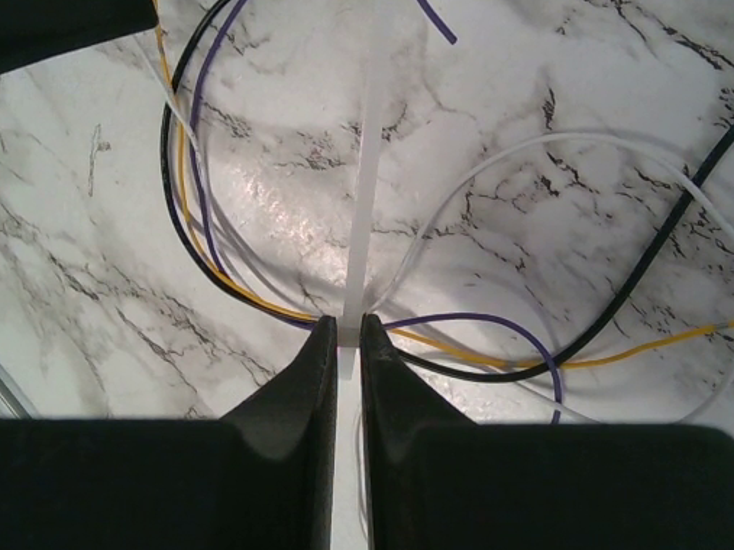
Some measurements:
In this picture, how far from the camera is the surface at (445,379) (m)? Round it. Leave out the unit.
0.18
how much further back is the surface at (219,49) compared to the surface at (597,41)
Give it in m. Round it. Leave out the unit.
0.04
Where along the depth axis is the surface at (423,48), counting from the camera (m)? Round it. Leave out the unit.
0.16
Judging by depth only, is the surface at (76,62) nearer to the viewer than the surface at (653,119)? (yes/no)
No.
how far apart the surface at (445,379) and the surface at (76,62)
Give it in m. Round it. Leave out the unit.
0.18
